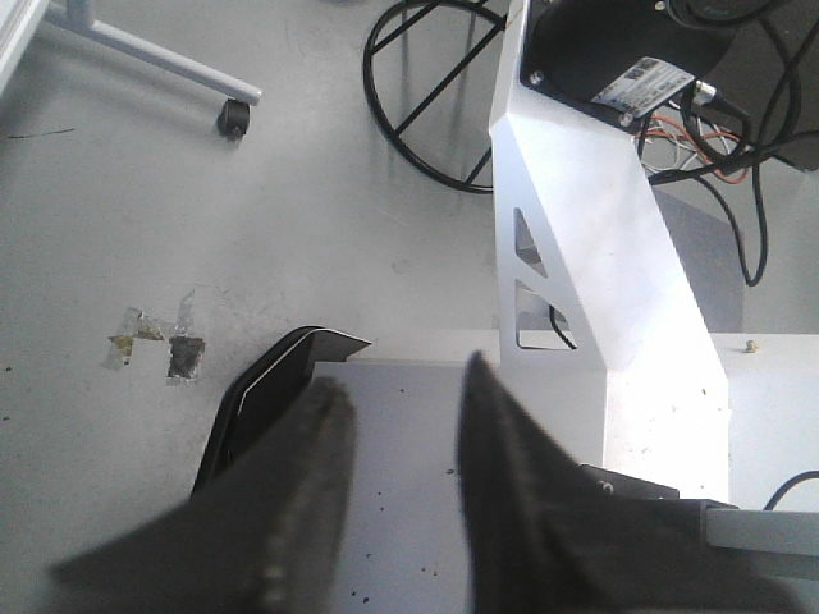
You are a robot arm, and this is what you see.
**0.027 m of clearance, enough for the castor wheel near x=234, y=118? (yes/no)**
no

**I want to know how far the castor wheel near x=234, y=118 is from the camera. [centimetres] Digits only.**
110.5

